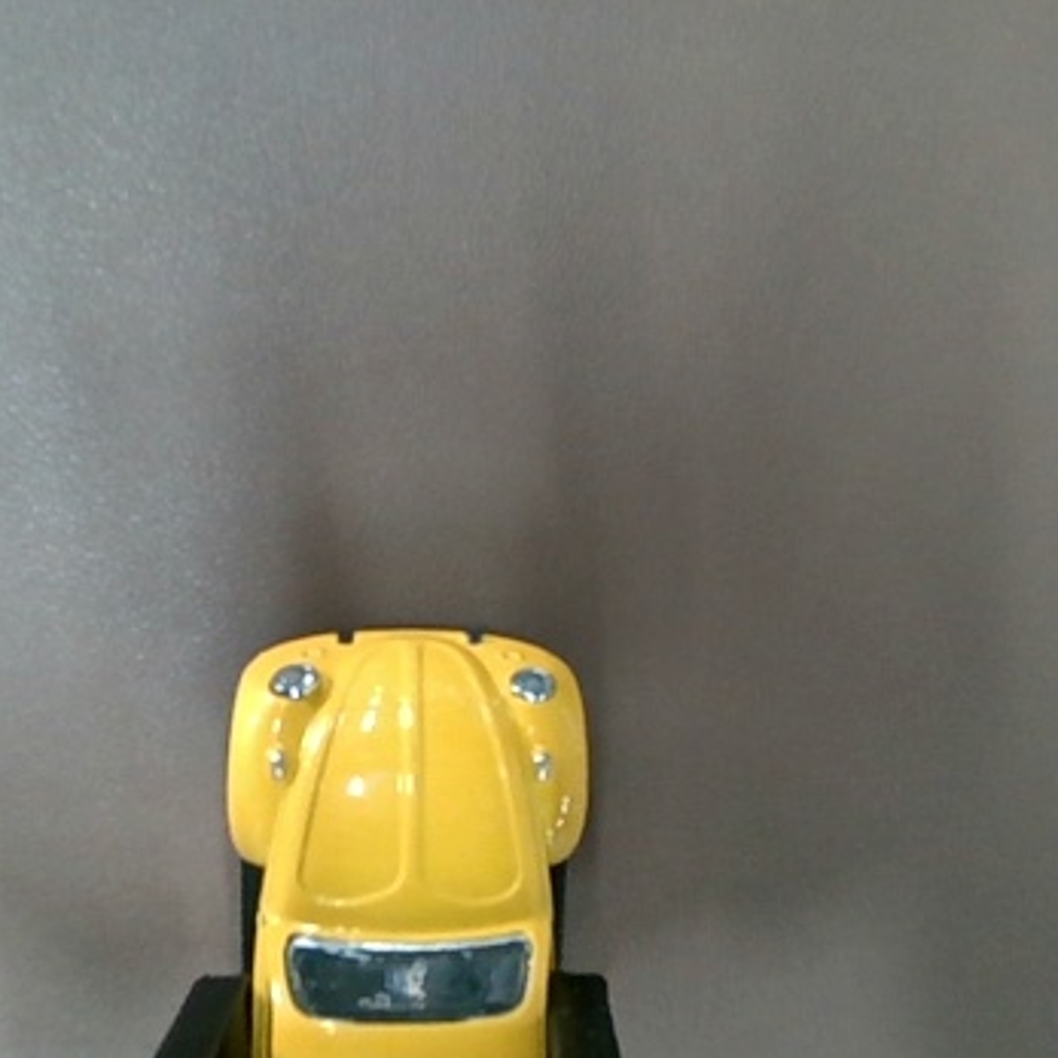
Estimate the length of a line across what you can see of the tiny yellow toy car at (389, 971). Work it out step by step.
Real span ≈ 3.6 cm
Endpoints: (251, 971), (550, 971)
Apparent span = 550 − 251 = 299 px
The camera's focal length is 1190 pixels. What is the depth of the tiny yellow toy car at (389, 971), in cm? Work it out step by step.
Depth = focal length × real span ÷ apparent span = 1190 × 3.6 ÷ 299 = 14.3 cm
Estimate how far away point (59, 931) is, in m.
0.165
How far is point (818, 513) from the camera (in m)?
0.166
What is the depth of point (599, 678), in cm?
16.7
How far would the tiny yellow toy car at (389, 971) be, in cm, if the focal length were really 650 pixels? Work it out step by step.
Depth = focal length × real span ÷ apparent span = 650 × 3.6 ÷ 299 = 7.8 cm
